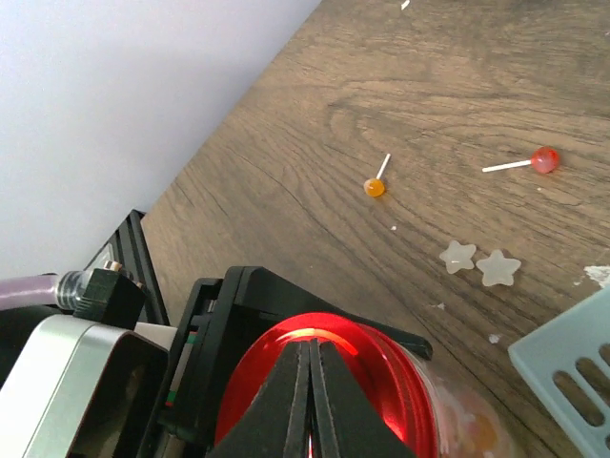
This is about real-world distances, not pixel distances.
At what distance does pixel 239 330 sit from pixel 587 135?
22.1 cm

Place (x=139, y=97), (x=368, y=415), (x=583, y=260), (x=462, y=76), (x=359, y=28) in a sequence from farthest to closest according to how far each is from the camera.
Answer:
1. (x=139, y=97)
2. (x=359, y=28)
3. (x=462, y=76)
4. (x=583, y=260)
5. (x=368, y=415)

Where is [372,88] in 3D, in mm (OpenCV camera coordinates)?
(68, -138, 363)

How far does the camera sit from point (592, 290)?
0.176m

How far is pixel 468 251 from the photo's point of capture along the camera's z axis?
0.725 feet

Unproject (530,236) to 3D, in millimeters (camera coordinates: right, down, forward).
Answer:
(127, 4, 206)

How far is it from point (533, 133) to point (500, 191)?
44 millimetres

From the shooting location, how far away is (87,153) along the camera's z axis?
0.544 meters

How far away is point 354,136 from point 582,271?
21.4 centimetres

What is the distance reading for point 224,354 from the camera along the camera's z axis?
0.477ft

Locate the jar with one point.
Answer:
[462, 429]

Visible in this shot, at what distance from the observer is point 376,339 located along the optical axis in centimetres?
9.9

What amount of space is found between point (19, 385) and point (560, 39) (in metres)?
0.341

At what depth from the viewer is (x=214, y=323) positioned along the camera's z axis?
151 mm

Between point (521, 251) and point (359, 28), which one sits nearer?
point (521, 251)

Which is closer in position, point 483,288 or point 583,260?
point 583,260

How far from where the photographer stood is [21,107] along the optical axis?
48.2cm

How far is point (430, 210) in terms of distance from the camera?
25.5 centimetres
